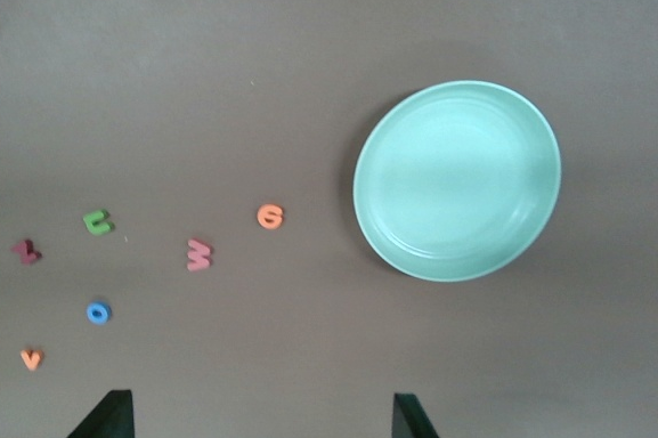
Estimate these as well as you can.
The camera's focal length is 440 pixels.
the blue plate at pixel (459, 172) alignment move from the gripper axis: 17.8 cm right, 9.7 cm up.
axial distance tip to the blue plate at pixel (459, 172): 29.3 cm.
